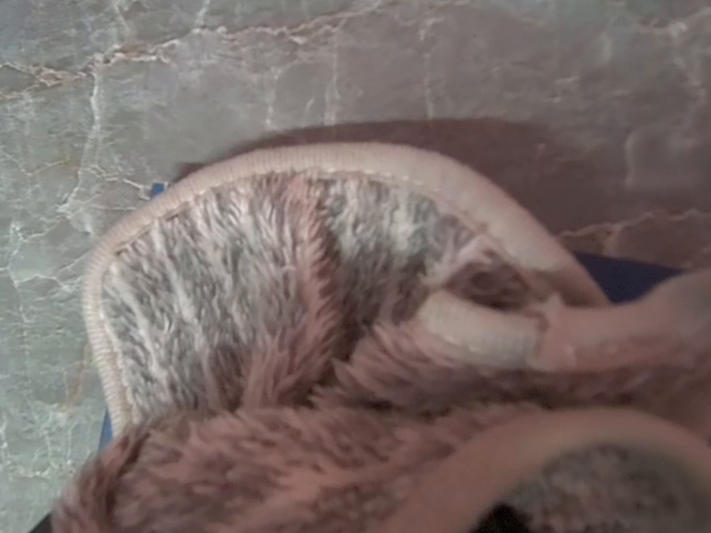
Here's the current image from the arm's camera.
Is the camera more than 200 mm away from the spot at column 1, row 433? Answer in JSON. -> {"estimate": false}
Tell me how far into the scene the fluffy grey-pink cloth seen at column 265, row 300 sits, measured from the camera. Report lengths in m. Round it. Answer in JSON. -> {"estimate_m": 0.11}
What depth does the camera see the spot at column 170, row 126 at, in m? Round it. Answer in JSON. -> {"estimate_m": 0.13}
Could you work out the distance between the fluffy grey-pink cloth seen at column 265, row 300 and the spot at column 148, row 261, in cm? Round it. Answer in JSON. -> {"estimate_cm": 3}
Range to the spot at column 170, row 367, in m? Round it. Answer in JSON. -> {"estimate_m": 0.11}
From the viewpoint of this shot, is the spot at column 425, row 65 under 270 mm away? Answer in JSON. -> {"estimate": true}
